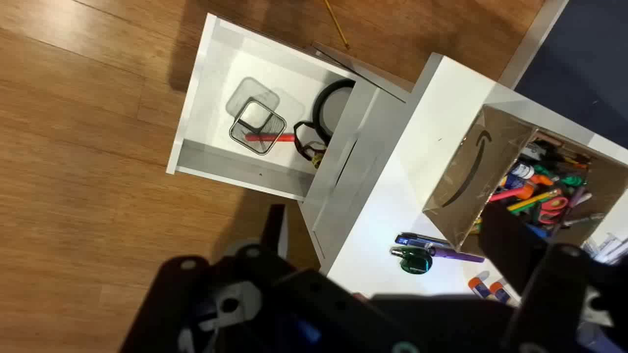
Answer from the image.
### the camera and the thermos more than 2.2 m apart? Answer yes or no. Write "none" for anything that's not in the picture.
none

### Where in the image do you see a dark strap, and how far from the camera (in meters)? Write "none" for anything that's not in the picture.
column 307, row 142, 0.927 m

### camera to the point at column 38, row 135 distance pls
1.093 m

